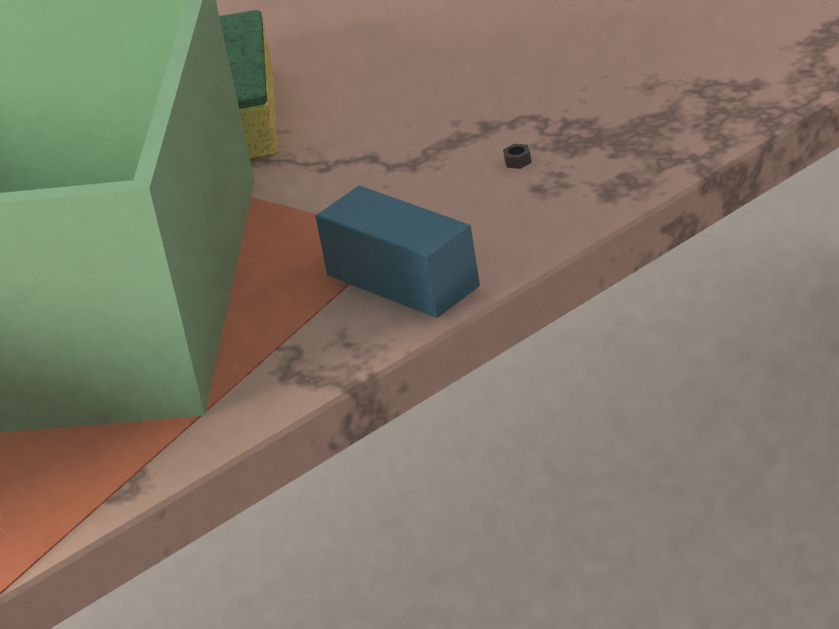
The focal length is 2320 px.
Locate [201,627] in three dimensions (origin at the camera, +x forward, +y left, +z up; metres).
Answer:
(1.964, 0.185, -0.265)

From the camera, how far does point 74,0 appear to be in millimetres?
1138

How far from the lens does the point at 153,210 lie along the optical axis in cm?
97.7

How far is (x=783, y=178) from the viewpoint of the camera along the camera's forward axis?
1.181 meters

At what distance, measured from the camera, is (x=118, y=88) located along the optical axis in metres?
1.165

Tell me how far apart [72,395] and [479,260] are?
8.21 inches

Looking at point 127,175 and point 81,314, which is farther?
point 127,175

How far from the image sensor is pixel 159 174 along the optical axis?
99.1 centimetres

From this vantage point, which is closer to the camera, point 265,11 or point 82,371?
point 82,371

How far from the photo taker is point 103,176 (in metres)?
1.196

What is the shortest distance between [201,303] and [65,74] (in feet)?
0.583

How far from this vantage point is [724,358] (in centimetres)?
217.1

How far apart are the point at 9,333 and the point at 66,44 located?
0.643 feet

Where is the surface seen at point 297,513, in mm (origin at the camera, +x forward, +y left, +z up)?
(2072, 109, -177)

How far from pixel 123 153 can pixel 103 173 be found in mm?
16

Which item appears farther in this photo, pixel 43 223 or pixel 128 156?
pixel 128 156

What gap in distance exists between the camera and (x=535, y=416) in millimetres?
2139
